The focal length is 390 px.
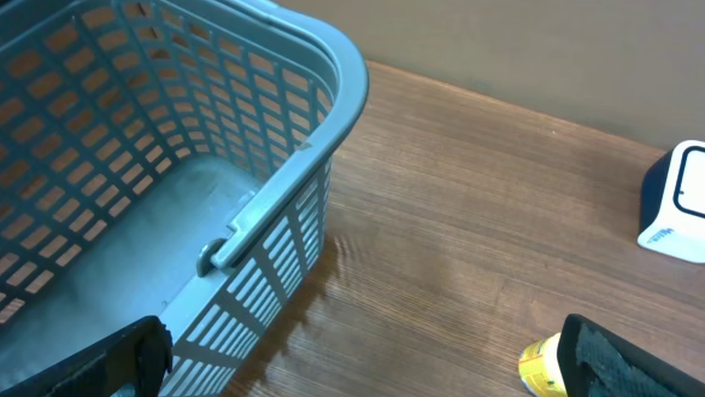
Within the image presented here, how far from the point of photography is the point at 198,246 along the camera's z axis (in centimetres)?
46.9

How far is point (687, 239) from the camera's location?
1.450 feet

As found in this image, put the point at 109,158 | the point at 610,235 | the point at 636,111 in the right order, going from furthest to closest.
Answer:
the point at 636,111 → the point at 610,235 → the point at 109,158

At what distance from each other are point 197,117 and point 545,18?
0.453 meters

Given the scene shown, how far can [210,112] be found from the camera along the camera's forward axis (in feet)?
1.443

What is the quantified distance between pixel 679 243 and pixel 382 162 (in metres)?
0.380

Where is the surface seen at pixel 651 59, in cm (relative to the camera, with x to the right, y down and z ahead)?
(38.1, -17.7, 48.1)

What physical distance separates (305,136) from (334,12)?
35.1 centimetres

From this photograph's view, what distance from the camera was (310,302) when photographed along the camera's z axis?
1.515ft

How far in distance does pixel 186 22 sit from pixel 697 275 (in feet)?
2.077

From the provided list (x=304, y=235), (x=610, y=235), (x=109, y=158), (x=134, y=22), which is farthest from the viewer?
(x=610, y=235)

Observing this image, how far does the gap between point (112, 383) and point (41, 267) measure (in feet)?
1.443

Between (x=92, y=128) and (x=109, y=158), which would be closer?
(x=92, y=128)

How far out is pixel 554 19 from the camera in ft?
1.610

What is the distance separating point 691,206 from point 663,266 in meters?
0.083

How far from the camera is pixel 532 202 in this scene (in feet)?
1.706

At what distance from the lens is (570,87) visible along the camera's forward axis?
0.560 metres

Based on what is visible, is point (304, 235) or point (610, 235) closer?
point (304, 235)

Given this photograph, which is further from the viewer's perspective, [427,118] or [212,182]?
[427,118]

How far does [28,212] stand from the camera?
38.1cm

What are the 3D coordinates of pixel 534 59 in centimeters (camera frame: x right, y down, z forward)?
(26.0, -19.8, 54.8)

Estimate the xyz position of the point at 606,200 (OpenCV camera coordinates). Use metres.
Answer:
(0.346, 0.003, 0.518)

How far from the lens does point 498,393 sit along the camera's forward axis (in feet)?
1.338
